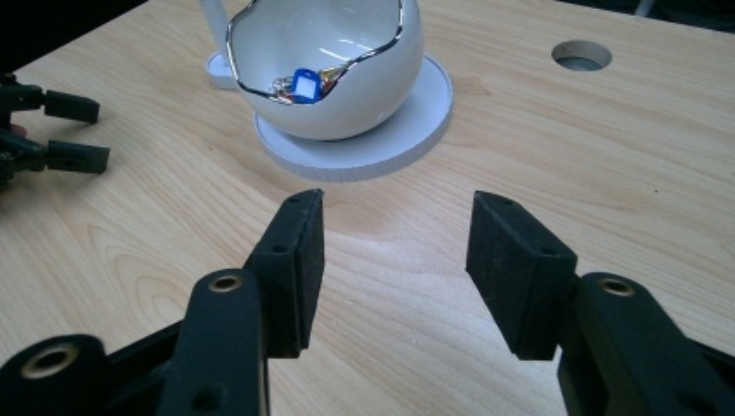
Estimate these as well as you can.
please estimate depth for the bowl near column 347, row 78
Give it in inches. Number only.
8.6
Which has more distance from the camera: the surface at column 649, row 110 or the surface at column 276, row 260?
surface at column 649, row 110
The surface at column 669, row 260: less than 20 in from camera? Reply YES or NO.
YES.
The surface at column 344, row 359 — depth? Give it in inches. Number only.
8.1
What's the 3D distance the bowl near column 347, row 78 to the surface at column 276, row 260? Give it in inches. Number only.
6.6
